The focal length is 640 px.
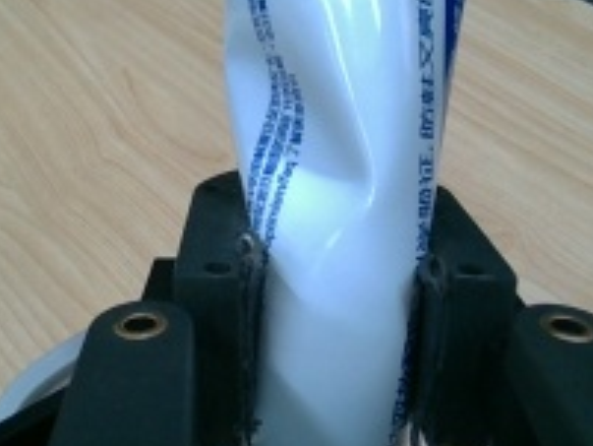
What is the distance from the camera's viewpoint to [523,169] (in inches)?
12.55

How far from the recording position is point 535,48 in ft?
1.209

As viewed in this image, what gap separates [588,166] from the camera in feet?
1.047

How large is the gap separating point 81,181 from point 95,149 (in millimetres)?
22

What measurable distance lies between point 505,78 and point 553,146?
0.052 meters

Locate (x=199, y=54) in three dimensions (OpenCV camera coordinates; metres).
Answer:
(-0.058, -0.100, 0.374)

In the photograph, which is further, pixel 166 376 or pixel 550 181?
pixel 550 181

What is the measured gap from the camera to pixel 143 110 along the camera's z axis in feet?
1.150

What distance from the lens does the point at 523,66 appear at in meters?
0.361

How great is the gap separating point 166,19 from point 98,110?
0.271ft

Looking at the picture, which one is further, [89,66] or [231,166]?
[89,66]

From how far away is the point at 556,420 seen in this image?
63 millimetres

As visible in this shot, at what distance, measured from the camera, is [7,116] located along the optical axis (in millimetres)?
353

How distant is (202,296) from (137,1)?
0.375 meters

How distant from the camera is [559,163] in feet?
1.051

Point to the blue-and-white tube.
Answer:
(349,146)

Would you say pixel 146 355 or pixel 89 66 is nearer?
pixel 146 355

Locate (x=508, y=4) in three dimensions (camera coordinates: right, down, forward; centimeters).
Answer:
(12.8, -13.3, 39.1)
